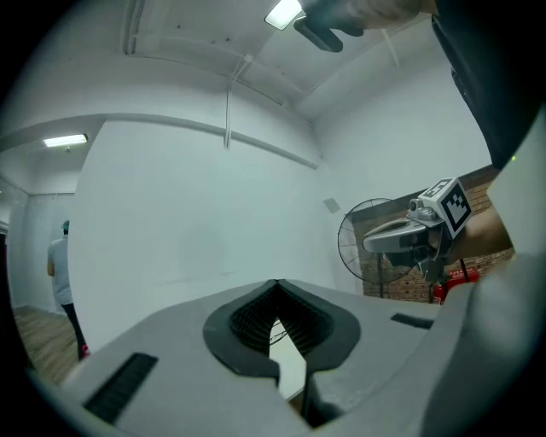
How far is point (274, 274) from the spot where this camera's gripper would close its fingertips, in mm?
906

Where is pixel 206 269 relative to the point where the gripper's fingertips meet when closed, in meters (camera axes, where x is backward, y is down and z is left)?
(-0.568, 0.251, 0.402)

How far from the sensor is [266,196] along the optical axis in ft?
3.525

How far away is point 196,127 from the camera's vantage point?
817mm

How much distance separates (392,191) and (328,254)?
1.041 meters

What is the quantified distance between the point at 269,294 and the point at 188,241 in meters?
0.746

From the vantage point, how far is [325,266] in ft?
4.347

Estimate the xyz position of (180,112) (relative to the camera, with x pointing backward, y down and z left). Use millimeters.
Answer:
(-700, -820, 727)

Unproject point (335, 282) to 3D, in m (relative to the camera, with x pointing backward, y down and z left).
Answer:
(-1.381, 0.796, -0.748)

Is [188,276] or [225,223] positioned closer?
[188,276]

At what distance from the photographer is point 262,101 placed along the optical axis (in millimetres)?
1334

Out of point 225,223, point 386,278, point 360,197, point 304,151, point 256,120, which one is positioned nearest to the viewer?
point 225,223

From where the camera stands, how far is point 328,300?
0.065 metres

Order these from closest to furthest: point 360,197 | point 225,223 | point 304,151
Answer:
point 225,223
point 360,197
point 304,151

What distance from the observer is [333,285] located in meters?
1.343

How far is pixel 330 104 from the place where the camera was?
1.612 m

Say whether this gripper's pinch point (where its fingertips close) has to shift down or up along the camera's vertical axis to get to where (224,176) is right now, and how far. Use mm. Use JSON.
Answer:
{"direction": "up", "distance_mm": 357}

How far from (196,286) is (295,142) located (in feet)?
5.734

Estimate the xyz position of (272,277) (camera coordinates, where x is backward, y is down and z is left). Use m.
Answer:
(-0.917, 0.455, 0.011)

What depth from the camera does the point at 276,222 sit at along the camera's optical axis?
42.23 inches

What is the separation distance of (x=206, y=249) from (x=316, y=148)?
1994 millimetres

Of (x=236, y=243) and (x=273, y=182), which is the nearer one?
(x=236, y=243)

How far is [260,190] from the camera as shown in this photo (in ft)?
3.454

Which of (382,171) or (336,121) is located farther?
(336,121)

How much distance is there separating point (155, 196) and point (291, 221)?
1.038 metres

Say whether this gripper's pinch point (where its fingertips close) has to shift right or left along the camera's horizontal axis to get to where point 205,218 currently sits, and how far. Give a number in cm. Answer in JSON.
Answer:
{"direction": "left", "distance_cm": 43.4}

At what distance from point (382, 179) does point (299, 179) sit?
996 millimetres
